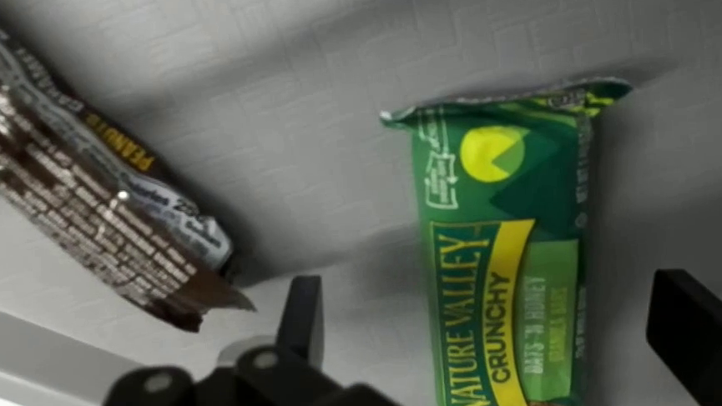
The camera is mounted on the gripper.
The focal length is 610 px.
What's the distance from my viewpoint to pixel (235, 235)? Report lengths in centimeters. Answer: Somewhere near 17.7 centimeters.
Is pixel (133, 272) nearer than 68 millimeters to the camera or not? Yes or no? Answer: No
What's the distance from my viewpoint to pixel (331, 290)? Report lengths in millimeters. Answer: 184 millimeters, roughly.
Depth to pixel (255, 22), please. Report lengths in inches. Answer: Roughly 5.9 inches.
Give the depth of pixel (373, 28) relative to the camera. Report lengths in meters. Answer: I'd estimate 0.150 meters.
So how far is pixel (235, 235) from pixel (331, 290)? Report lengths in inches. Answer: approx 1.3 inches
